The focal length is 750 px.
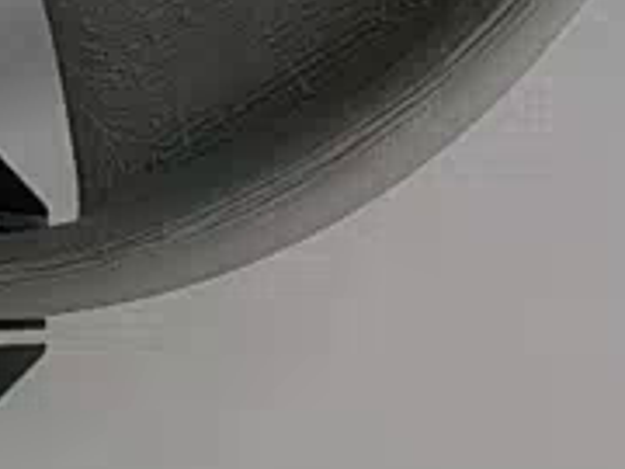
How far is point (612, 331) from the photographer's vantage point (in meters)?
0.314

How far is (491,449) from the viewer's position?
1.039 ft

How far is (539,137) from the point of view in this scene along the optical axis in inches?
12.73

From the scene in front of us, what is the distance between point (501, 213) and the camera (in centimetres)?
32.3

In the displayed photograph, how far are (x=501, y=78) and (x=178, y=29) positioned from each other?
63mm

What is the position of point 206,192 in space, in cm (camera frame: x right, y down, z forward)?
(-1.6, -0.6, 11.7)

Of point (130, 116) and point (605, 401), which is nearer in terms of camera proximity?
point (130, 116)

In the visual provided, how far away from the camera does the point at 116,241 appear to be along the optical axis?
117mm

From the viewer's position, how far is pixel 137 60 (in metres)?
0.146

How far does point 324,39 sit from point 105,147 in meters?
0.045

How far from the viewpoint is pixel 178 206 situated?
11.7 centimetres

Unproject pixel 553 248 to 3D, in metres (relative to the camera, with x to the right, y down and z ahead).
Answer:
(0.104, 0.006, 0.319)

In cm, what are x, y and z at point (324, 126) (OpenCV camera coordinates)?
(0.2, -1.6, 11.6)

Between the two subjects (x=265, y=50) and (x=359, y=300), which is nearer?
(x=265, y=50)

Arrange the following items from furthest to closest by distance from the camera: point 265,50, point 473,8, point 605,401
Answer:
point 605,401
point 265,50
point 473,8

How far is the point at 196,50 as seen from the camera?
0.145 metres

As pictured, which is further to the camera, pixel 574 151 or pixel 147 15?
pixel 574 151

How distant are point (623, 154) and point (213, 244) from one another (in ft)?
0.820

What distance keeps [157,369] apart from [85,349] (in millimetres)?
35

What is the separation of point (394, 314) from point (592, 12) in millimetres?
157

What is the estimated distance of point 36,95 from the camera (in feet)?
1.159

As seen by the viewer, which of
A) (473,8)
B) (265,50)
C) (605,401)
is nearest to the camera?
(473,8)
